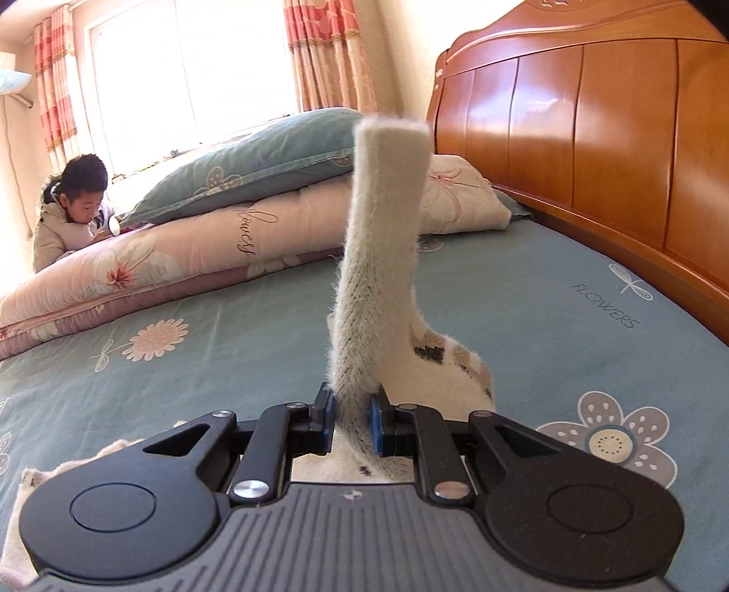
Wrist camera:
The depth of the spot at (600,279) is 46.0 cm.
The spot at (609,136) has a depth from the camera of 43.4 cm.
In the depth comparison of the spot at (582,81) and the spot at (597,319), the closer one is the spot at (597,319).
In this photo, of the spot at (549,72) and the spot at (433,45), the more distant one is the spot at (433,45).
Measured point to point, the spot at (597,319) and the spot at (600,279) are 12.9 cm apart.
